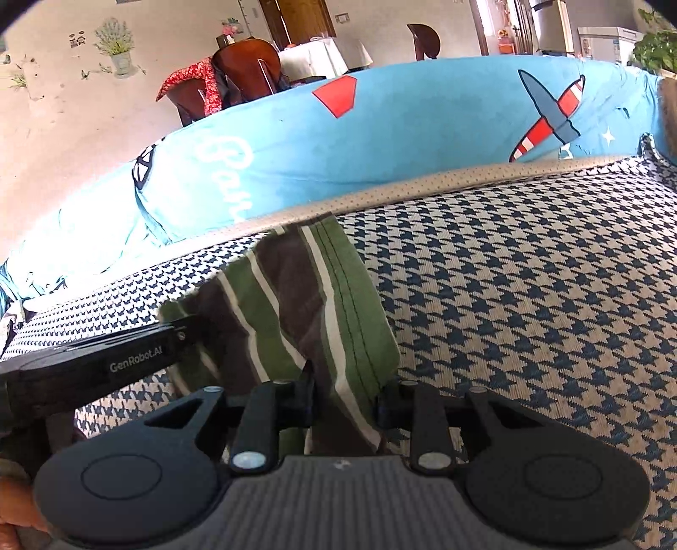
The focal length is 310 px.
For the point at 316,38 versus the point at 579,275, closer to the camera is the point at 579,275.
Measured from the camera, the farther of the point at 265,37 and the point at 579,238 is the point at 265,37.
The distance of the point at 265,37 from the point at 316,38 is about 152.6 centimeters.
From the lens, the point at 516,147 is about 35.8 centimeters away.
